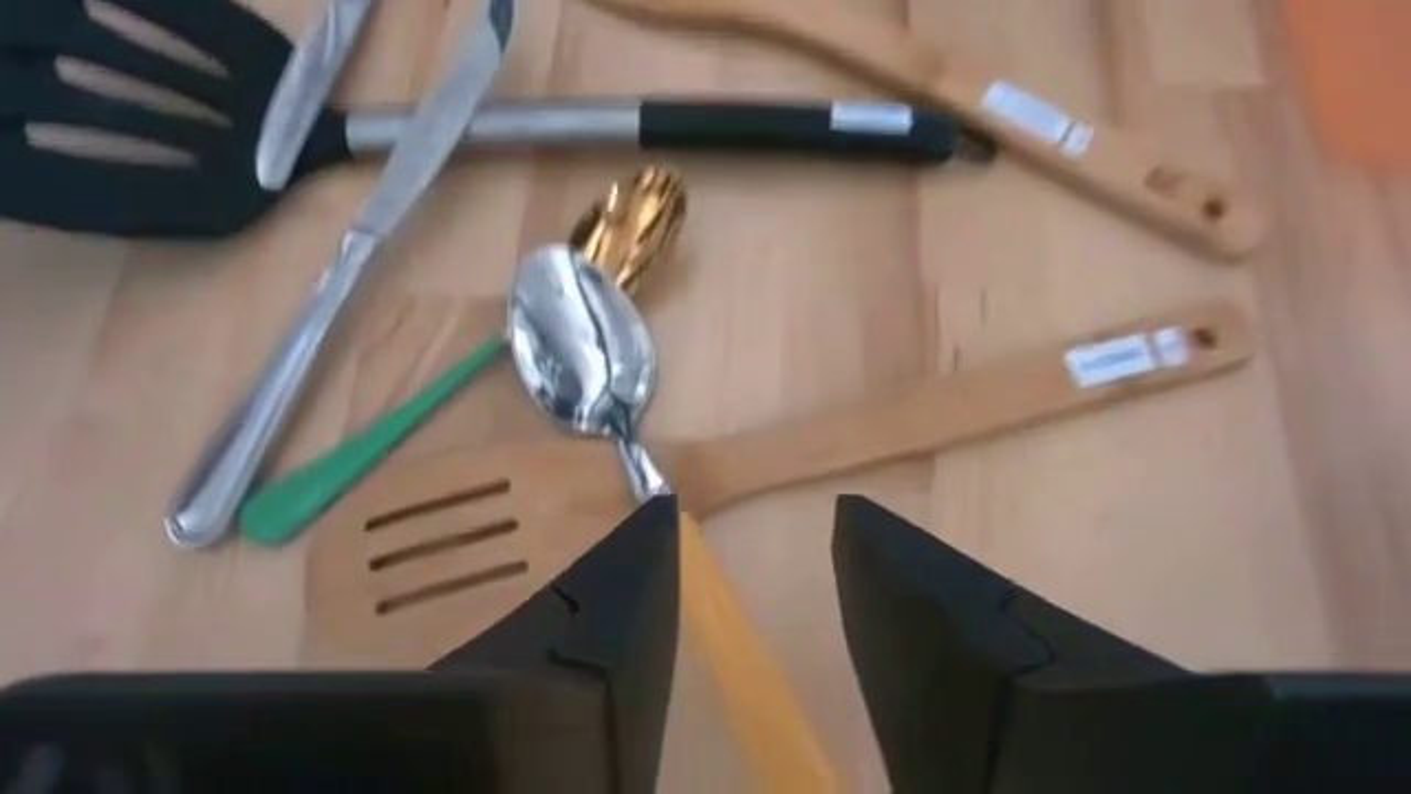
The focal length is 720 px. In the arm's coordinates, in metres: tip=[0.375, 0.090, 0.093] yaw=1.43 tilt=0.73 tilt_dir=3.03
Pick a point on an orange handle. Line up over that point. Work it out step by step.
Orange handle: at (741, 660)
Going straight down, the gripper lands at: (746, 598)
Error right in the picture ≈ -0.002 m
Error up in the picture ≈ -0.017 m
Picture right, in the arm's axes = (cos(yaw), sin(yaw)) = (cos(1.43), sin(1.43)) = (0.140, 0.990)
Picture up, in the arm's axes = (-sin(yaw), cos(yaw)) = (-0.990, 0.140)
Move = error right * picture right + error up * picture up = -0.002 * (0.140, 0.990) + (-0.017) * (-0.990, 0.140) = (0.017, -0.004) m
Target = tip + move = (0.375, 0.090) + (0.017, -0.004) = (0.392, 0.086) m
Distance to move = sqrt(0.017^2 + (-0.004)^2) = 0.017 m
Lined up already (within 0.02 m)? 0.017 < 0.02, so yes
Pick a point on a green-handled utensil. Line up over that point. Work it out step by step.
Green-handled utensil: at (364, 451)
Going straight down, the gripper lands at: (746, 598)
Error right in the picture ≈ -0.118 m
Error up in the picture ≈ 0.045 m
Picture right, in the arm's axes = (cos(yaw), sin(yaw)) = (cos(1.43), sin(1.43)) = (0.140, 0.990)
Picture up, in the arm's axes = (-sin(yaw), cos(yaw)) = (-0.990, 0.140)
Move = error right * picture right + error up * picture up = -0.118 * (0.140, 0.990) + 0.045 * (-0.990, 0.140) = (-0.061, -0.111) m
Target = tip + move = (0.375, 0.090) + (-0.061, -0.111) = (0.314, -0.021) m
Distance to move = sqrt((-0.061)^2 + (-0.111)^2) = 0.127 m
Lined up already (within 0.02 m)? 0.127 >= 0.02, so no
